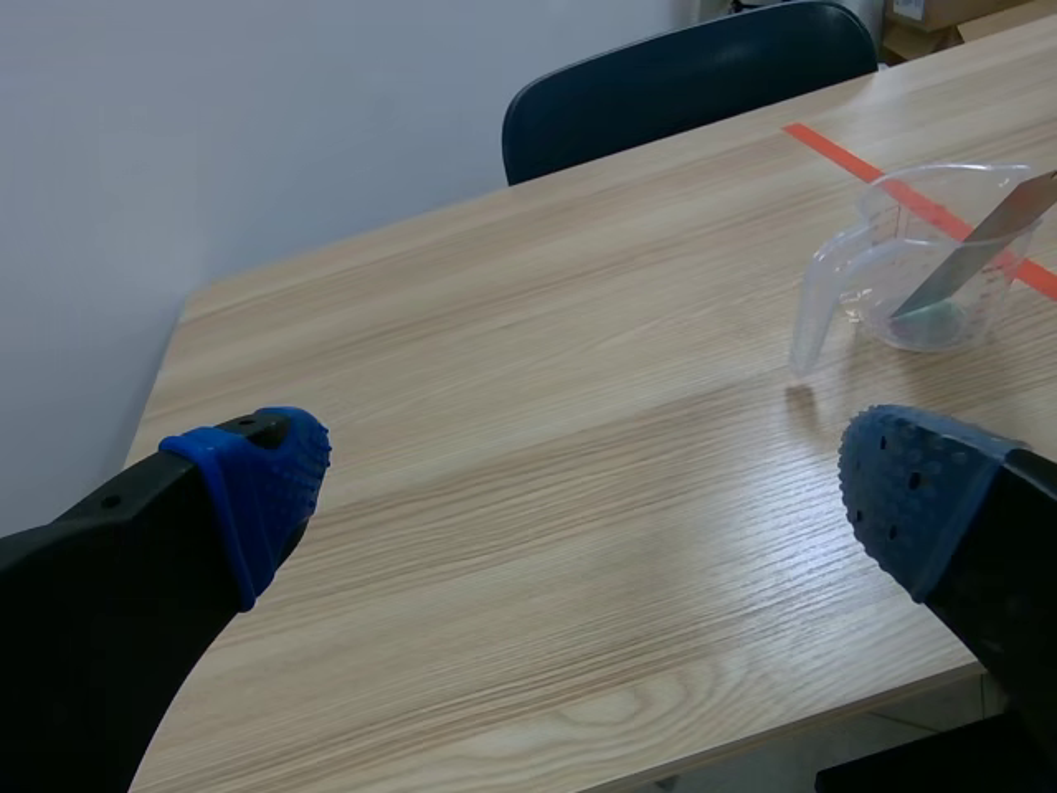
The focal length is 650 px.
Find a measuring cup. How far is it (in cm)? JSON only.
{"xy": [919, 213], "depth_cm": 40.7}
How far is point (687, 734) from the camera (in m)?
0.285
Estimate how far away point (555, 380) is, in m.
0.468
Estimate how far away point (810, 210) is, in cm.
54.8
